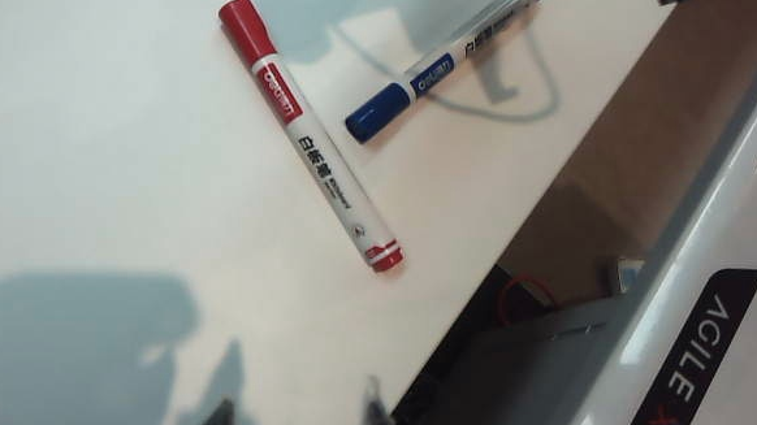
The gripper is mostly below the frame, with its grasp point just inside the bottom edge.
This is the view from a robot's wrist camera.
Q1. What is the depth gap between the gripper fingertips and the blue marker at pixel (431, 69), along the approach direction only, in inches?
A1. Projected onto the approach axis, the distance from the fingertips to the blue marker at pixel (431, 69) comes to 8.7 in.

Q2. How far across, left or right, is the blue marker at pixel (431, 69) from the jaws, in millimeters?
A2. Centering the tool tip on the blue marker at pixel (431, 69) calls for a sideways translation of 44 mm right.

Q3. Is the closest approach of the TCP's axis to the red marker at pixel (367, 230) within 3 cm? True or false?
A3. false

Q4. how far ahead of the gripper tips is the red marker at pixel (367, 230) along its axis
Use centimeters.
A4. The fingertips would draw level with the red marker at pixel (367, 230) after a forward move of 15.9 cm.

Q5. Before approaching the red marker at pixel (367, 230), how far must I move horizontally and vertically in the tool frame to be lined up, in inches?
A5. Aligning the claw with the red marker at pixel (367, 230) in the gripper frame takes 0.5 in right and 2.6 in down.

